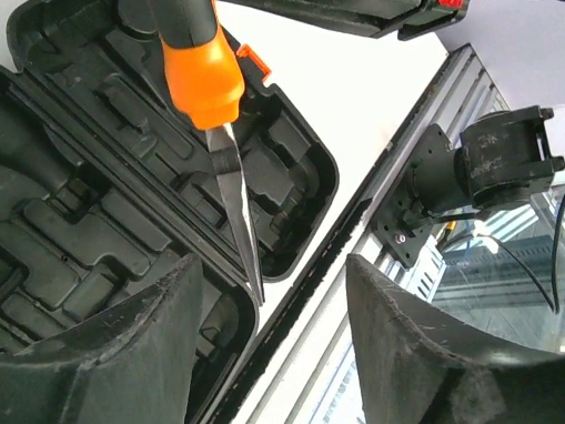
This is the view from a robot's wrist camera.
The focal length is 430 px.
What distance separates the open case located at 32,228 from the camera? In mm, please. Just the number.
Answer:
249
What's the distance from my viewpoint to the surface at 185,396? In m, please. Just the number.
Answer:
0.117
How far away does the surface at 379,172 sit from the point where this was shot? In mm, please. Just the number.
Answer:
480
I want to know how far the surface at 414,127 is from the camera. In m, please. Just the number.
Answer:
0.531
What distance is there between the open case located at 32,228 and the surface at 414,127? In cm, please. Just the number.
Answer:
43.3
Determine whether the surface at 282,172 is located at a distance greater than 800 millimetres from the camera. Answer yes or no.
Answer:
No.
